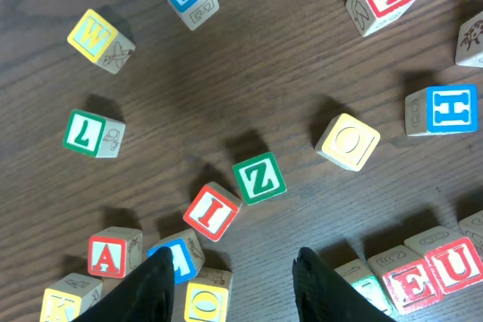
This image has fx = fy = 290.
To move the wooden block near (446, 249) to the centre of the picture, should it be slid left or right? left
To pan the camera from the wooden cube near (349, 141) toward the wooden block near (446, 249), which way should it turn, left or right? right
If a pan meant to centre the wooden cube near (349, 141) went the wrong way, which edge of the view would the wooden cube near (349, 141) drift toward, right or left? right
